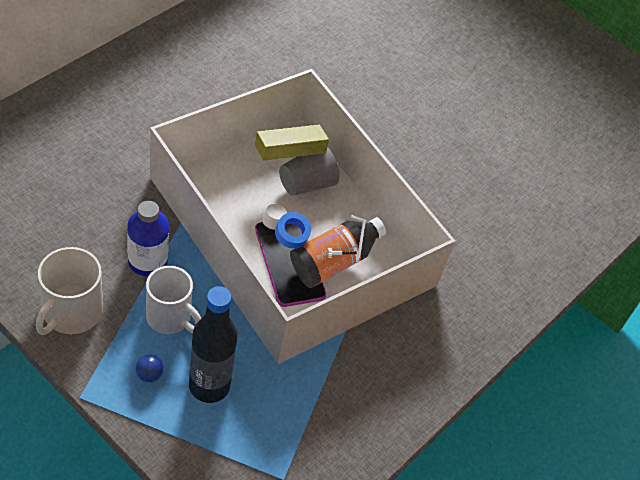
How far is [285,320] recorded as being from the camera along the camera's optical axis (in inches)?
58.35

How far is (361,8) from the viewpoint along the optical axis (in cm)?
207.3

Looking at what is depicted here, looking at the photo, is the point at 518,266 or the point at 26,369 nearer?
the point at 518,266

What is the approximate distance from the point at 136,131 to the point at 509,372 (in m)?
1.123

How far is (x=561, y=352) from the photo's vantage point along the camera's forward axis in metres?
2.538

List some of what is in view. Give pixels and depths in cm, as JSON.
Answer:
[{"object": "cap", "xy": [273, 215], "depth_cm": 168.7}]

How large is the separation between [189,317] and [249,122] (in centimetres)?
37.7

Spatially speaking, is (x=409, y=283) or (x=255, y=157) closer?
(x=409, y=283)

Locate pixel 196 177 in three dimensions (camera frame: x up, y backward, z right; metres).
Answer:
(0.103, -1.760, -0.203)

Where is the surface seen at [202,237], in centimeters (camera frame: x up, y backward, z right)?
(0.4, -164.4, -18.1)

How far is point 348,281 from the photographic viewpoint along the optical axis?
1.677 m

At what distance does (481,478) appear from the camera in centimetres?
231.4

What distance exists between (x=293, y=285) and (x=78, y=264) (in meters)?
0.325

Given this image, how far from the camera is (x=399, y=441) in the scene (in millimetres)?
1530

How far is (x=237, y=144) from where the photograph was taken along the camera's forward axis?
1.815 m

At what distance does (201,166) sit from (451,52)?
567mm

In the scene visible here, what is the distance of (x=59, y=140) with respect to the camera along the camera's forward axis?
1775mm

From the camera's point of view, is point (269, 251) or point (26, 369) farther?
point (26, 369)
